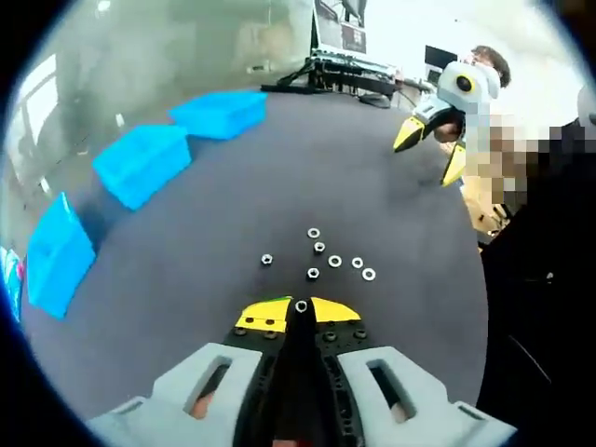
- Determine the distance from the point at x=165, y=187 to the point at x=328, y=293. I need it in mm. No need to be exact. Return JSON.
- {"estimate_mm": 217}
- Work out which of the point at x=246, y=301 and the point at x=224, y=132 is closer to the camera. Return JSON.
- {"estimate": "point at x=246, y=301"}
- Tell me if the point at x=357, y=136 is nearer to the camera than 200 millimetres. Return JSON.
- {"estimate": false}
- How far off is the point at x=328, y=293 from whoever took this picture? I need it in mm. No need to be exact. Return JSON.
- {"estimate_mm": 127}
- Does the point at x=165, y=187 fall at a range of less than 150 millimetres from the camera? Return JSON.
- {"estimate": false}
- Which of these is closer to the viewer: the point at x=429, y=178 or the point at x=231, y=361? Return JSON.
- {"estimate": "point at x=231, y=361"}
